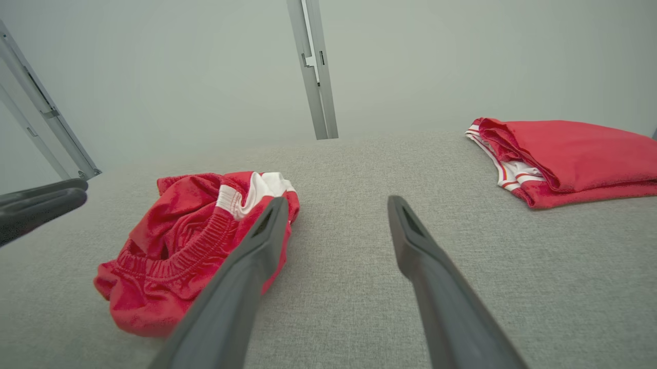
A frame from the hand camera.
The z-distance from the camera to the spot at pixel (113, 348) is 207 millimeters.
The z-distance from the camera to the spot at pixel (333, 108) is 774 millimeters.
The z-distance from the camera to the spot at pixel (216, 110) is 847 millimeters.
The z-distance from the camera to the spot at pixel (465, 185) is 295 millimeters.
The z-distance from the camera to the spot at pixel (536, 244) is 215 millimeters.
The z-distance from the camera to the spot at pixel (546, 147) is 288 millimeters.
